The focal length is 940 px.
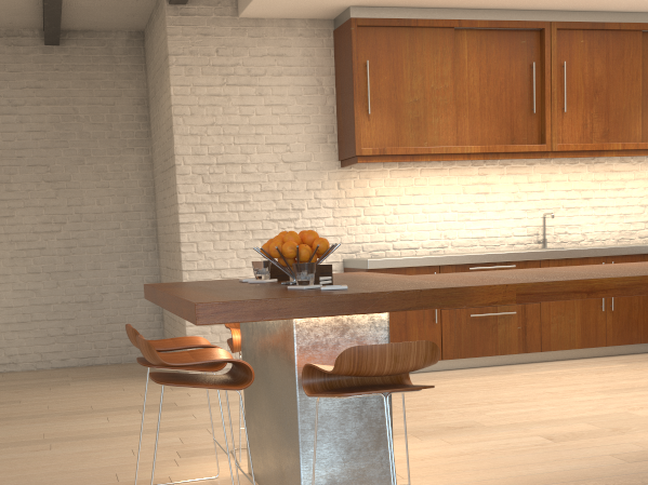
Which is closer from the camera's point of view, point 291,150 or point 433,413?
point 433,413

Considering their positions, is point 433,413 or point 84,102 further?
point 84,102

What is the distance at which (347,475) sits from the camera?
3485 millimetres

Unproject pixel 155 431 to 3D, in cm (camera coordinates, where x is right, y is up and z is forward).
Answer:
(-101, -112, 551)

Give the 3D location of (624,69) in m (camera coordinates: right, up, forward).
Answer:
(2.47, 1.40, 8.06)

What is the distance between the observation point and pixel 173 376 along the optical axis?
3.54m

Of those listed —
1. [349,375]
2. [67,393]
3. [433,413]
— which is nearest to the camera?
[349,375]

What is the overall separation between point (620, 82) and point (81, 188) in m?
4.78

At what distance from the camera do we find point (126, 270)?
29.0ft

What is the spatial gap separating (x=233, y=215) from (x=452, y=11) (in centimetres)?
232

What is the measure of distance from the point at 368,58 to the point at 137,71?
2.52m

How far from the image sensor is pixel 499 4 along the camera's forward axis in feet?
24.9

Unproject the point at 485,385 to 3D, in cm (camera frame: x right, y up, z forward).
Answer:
(116, -102, 670)

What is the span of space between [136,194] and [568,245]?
156 inches

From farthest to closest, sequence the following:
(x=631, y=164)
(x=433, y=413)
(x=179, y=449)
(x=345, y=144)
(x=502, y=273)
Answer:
(x=631, y=164) > (x=345, y=144) > (x=433, y=413) > (x=179, y=449) > (x=502, y=273)

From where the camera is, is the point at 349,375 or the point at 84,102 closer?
the point at 349,375

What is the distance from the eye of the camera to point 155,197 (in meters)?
8.91

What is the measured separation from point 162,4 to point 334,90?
1477 mm

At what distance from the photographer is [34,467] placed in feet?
15.5

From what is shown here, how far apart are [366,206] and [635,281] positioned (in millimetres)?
4520

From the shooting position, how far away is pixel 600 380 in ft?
21.9

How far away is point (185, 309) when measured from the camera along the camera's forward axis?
3.22 m

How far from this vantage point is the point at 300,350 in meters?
3.44
